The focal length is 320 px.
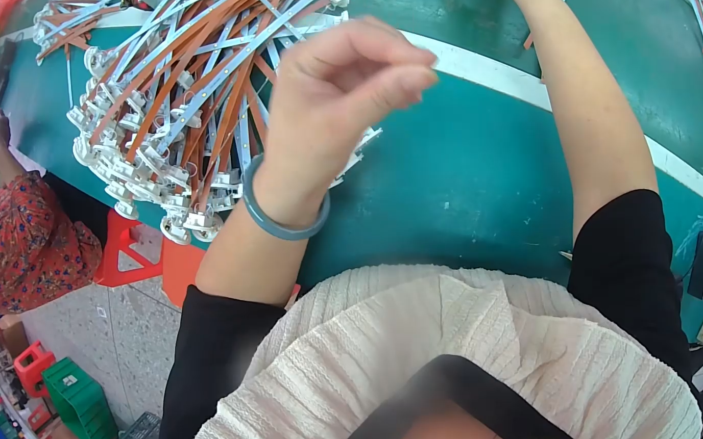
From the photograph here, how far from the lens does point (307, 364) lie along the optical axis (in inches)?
7.14

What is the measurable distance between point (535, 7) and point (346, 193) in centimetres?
29.2

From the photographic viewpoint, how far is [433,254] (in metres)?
0.369

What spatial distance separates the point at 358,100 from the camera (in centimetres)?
15.1

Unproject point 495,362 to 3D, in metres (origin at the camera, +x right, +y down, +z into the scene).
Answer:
(0.086, 0.092, 0.167)

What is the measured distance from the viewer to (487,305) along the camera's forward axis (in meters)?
0.199

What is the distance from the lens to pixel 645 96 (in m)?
0.299

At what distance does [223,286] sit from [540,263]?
37.6 centimetres

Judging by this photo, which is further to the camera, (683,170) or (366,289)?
(683,170)

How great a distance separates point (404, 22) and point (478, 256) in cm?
31.1

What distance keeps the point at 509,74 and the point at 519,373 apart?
33.9cm

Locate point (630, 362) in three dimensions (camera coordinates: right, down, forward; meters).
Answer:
(0.160, 0.091, 0.116)

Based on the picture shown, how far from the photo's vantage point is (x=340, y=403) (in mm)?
167

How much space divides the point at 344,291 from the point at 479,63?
30.5 centimetres

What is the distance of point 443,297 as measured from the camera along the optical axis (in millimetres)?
255

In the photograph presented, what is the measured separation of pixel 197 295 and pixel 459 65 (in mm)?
389

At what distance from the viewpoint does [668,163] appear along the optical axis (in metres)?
0.300

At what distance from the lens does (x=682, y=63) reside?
276 millimetres

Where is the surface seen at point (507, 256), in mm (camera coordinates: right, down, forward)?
(194, 49, 359)
